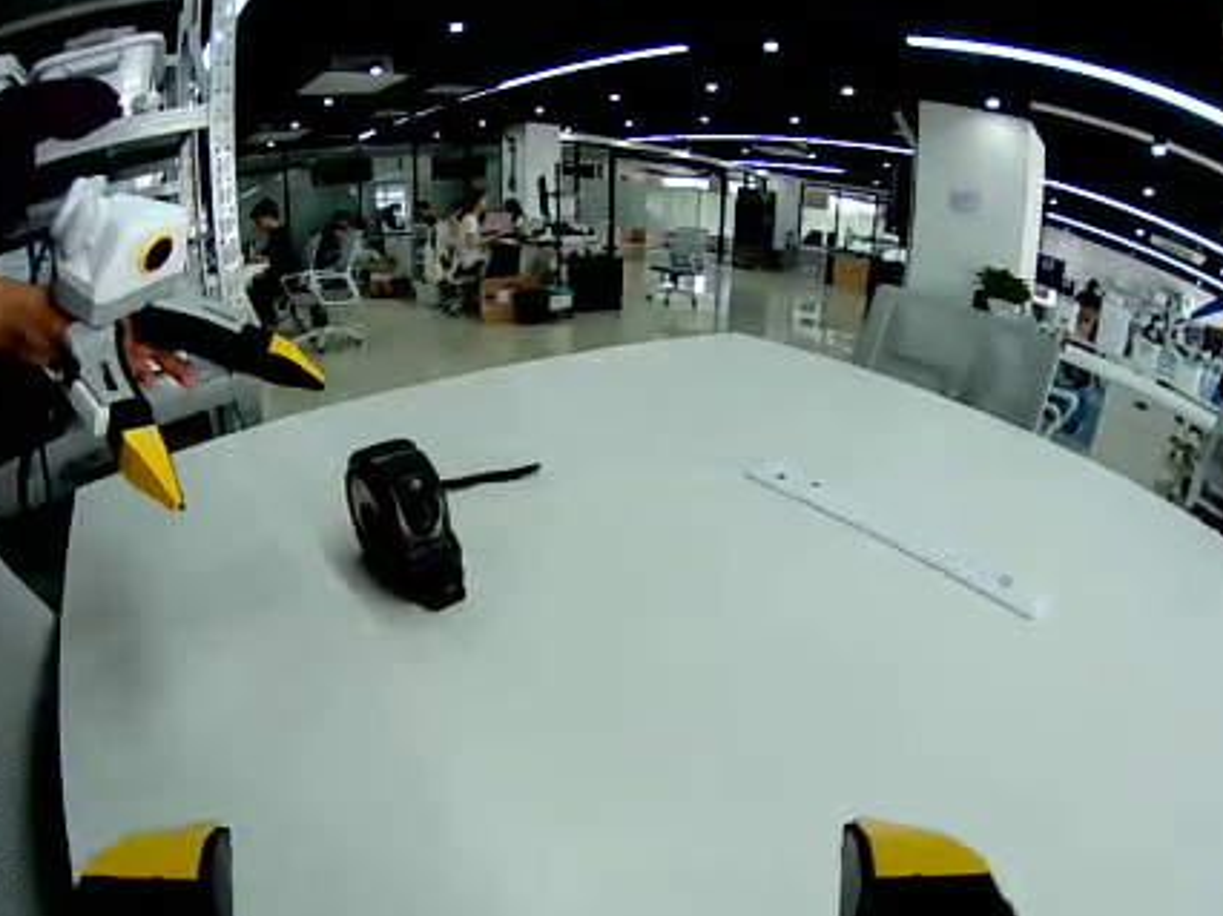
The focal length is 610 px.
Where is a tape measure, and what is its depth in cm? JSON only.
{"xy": [409, 518], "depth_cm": 35.8}
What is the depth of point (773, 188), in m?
5.109
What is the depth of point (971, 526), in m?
0.465
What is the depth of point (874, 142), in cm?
437.9
